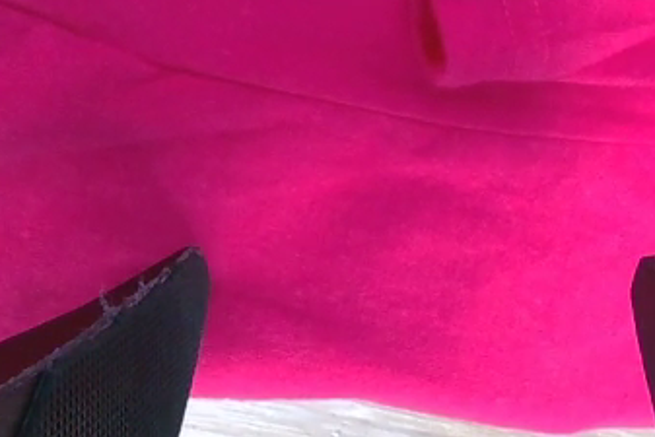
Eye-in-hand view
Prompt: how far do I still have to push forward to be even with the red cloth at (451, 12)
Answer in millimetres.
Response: About 36 millimetres, forward only.

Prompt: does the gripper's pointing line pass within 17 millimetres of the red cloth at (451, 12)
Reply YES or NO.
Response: NO

